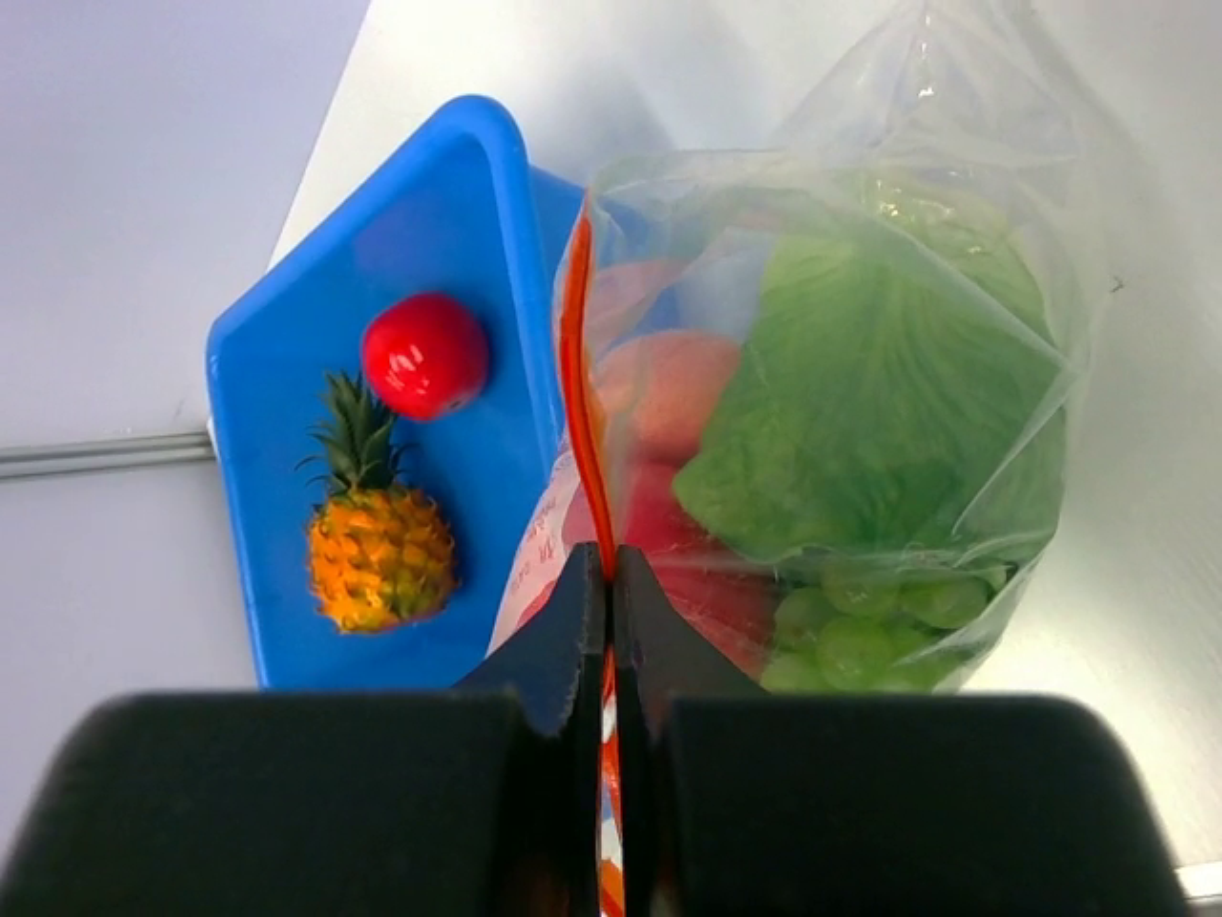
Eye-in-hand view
(1) Any idea how wide the red fruit @ (426, 344) is?
a: 4.0 cm b: 7.9 cm
Solution: b: 7.9 cm
(2) Which lies at a shorter distance from the camera: the blue tub or the red fruit @ (426, 344)?
a: the red fruit b: the blue tub
Solution: b: the blue tub
(3) How long would a straight line from the red fruit @ (426, 344) to the blue tub @ (455, 218) be?
a: 14.2 cm b: 9.5 cm
Solution: b: 9.5 cm
